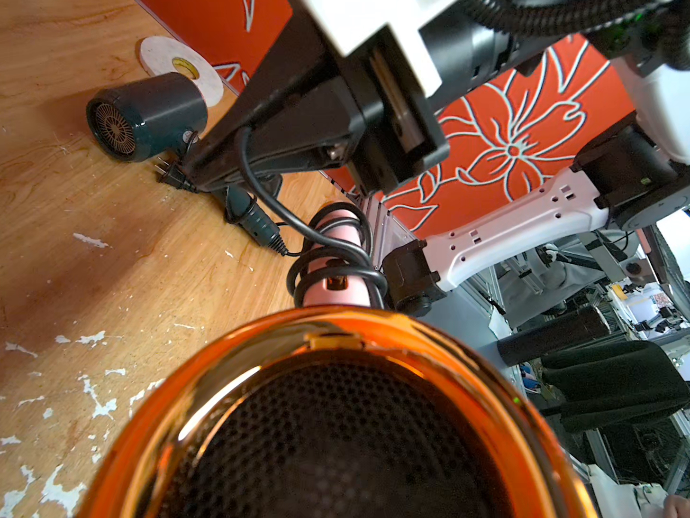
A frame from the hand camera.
> What is the depth value of the teal dryer at (151, 115)? Measure in meters. Just the number.
0.319
> the spot at pixel (546, 218) or the spot at pixel (21, 446) nearer to camera
spot at pixel (21, 446)
> How much extra depth does the spot at pixel (486, 240) have over the spot at pixel (72, 503)? Measure in meters. Just the number.
0.168
